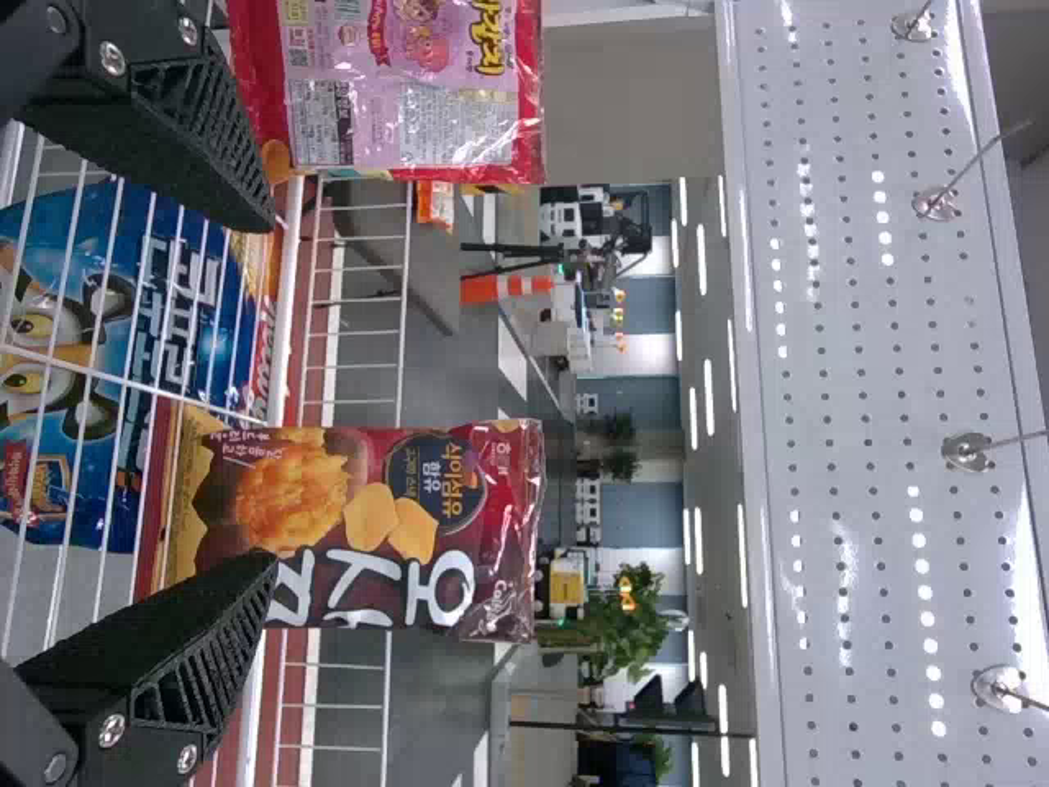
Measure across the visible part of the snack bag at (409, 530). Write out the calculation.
Actual span: about 22.2 cm
Edges: (181, 530), (535, 530)
Apparent span = 535 - 181 = 354 px
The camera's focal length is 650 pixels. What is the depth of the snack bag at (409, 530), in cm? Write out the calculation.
Distance from the camera = focal length * actual span / apparent span = 650 * 22.2 / 354 = 40.8 cm
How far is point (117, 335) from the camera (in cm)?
43.5
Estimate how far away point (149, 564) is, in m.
0.367
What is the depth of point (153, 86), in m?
0.107
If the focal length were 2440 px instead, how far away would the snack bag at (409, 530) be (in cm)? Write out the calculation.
Distance from the camera = focal length * actual span / apparent span = 2440 * 22.2 / 354 = 153.0 cm
